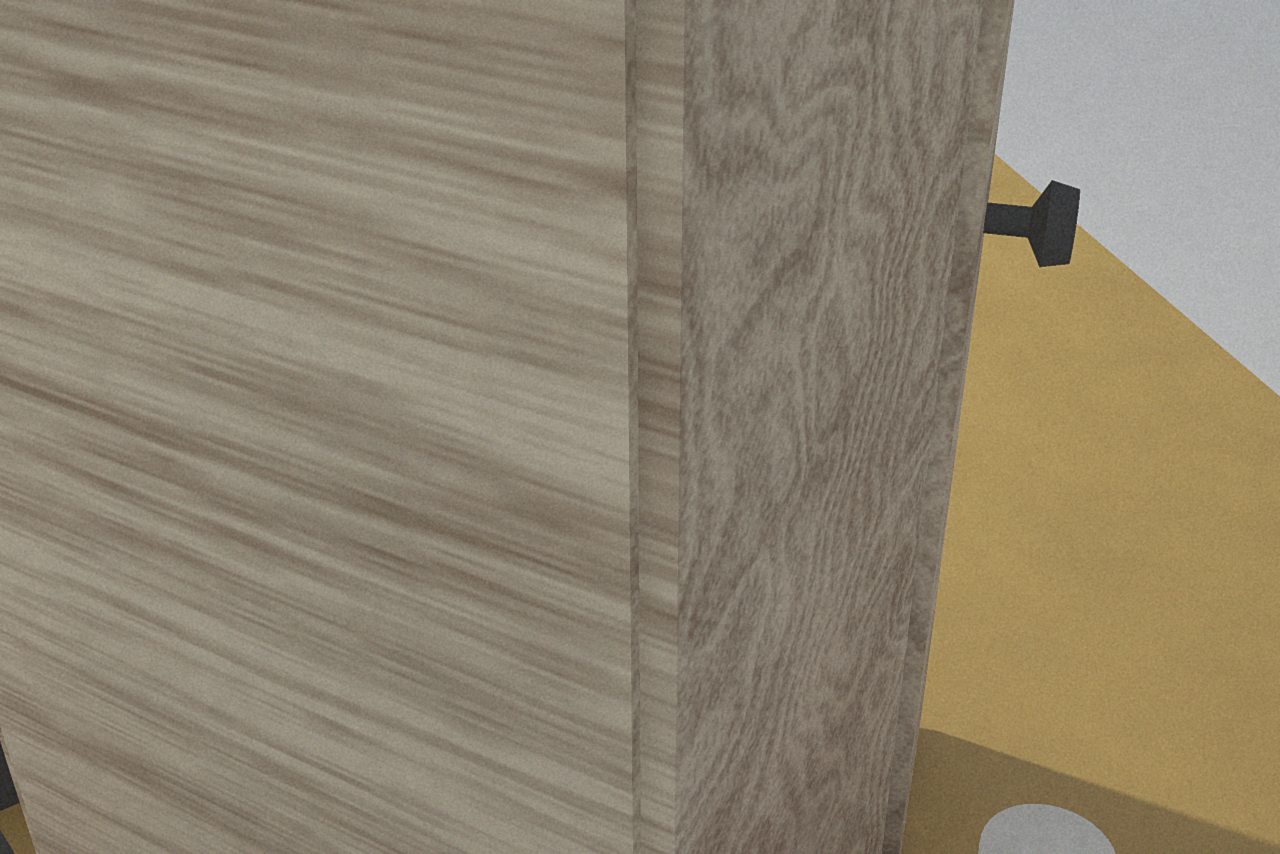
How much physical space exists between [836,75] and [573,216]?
0.070 m

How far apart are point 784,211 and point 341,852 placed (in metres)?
0.216

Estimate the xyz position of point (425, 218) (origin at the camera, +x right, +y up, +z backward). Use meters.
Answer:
(-0.039, 0.038, -0.272)

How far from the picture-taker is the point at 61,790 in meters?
0.463

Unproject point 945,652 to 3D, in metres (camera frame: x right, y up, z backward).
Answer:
(0.139, -0.102, -0.678)

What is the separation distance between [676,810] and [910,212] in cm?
14.9

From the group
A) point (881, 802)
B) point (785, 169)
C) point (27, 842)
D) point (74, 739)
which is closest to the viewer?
point (785, 169)

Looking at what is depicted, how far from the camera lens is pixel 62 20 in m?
0.296

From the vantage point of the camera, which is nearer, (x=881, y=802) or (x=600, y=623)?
(x=600, y=623)

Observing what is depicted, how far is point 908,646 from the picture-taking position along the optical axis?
0.477 metres

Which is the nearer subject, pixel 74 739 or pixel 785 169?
pixel 785 169

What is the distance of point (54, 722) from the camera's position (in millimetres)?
443

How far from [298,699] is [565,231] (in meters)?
0.168

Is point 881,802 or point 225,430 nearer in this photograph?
point 225,430

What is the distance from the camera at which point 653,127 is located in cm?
24.2

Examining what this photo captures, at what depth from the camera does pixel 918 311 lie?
0.384m

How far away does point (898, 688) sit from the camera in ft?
1.568

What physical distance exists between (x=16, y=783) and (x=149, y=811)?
74mm

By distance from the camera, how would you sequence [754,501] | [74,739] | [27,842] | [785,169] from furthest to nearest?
[27,842] > [74,739] > [754,501] > [785,169]

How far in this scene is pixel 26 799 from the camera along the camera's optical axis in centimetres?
47.9

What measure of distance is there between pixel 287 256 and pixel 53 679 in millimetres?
199

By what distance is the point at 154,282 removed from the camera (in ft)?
1.051

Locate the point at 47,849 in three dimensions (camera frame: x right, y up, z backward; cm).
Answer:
(-19.4, -13.8, -48.9)
